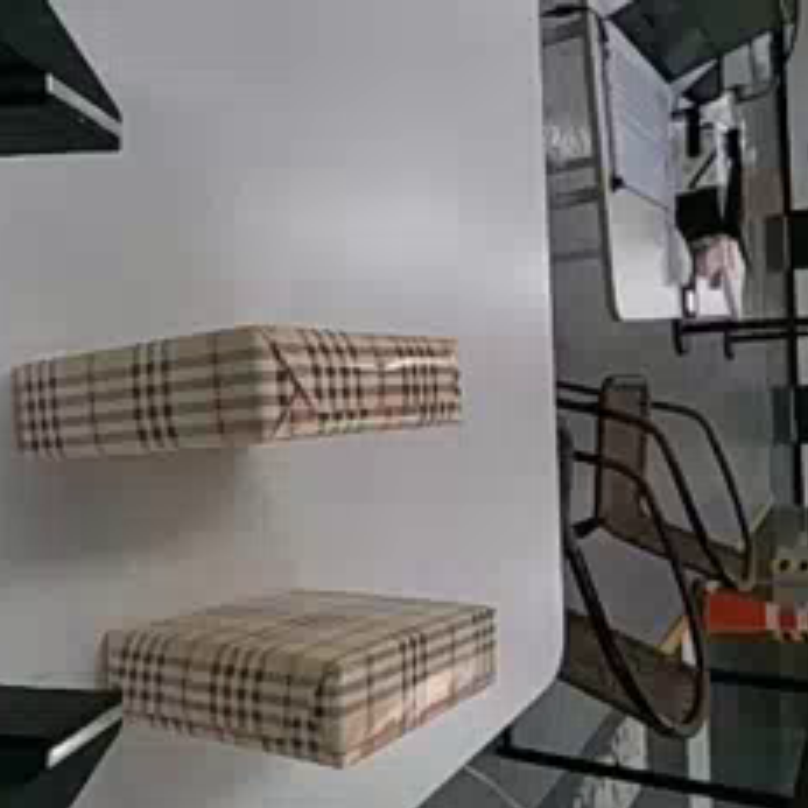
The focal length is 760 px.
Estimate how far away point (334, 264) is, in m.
0.374
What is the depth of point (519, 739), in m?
2.332
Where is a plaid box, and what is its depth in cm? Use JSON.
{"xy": [239, 397], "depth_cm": 19.2}
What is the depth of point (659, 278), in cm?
136.2
